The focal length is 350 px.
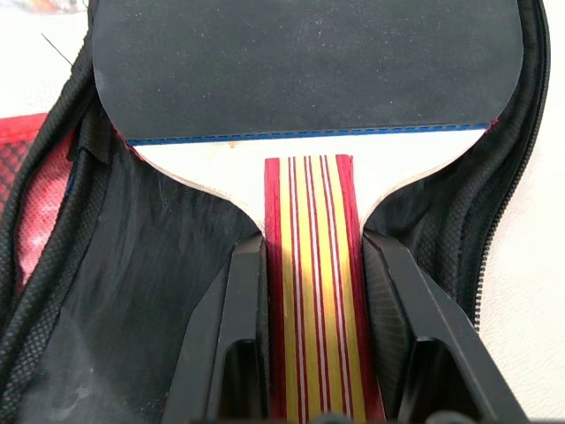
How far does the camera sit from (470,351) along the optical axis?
0.190 ft

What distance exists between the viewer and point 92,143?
0.12 metres

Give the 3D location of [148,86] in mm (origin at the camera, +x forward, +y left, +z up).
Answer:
(118, 44, 43)

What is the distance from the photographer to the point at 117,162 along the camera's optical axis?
0.417 ft

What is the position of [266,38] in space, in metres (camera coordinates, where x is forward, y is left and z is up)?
(0.121, 0.004, 0.061)

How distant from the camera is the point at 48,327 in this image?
10.6cm

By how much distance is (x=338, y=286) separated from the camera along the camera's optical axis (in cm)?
8.2

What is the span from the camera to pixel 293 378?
0.08 m

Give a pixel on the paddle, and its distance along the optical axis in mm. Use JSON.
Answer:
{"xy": [309, 105], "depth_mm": 114}

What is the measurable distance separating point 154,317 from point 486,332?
10.7cm

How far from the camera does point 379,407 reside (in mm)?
75

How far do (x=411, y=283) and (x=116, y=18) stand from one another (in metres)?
0.13

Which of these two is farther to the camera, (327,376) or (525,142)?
(525,142)

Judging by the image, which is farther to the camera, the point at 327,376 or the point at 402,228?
the point at 402,228

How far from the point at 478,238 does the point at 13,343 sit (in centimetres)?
14.7

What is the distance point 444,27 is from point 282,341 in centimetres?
11.8

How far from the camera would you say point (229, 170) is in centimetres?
10.6
